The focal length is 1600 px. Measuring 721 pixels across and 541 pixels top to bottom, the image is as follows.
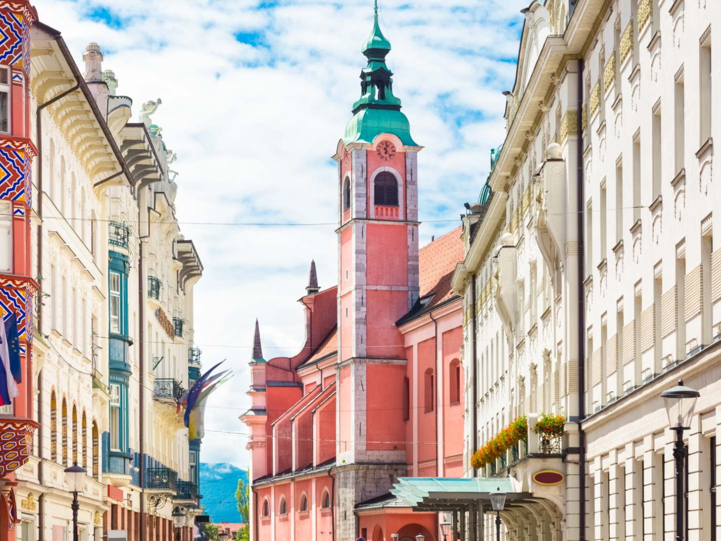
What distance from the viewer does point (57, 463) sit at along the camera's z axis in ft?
126

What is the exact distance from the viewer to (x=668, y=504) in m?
25.9

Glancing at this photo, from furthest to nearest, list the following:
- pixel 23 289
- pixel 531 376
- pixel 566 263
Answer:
pixel 531 376, pixel 566 263, pixel 23 289

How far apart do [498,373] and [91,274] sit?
52.6 ft

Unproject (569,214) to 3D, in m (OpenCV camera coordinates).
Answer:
(4.68, -1.26, 36.02)

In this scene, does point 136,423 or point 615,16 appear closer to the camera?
point 615,16

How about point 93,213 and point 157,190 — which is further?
point 157,190

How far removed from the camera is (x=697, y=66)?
2335cm

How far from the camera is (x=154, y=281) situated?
61.7 m

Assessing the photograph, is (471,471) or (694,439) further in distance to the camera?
(471,471)

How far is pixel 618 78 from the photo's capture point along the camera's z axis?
30.5 meters

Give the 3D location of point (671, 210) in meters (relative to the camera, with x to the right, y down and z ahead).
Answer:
(4.92, -0.95, 25.54)

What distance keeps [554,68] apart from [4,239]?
13762mm

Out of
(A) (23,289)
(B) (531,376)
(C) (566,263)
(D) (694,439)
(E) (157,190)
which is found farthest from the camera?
(E) (157,190)

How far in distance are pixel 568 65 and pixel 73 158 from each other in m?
14.5

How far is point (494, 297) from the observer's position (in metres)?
51.2

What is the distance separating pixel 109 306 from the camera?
1989 inches

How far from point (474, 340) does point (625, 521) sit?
114 feet

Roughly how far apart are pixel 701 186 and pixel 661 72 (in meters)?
3.46

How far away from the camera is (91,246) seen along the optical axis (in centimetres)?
4646

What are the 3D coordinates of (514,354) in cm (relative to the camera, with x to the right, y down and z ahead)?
(463, 251, 4824)

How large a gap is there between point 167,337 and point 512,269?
83.6ft

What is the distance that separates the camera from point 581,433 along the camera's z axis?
35.2 meters
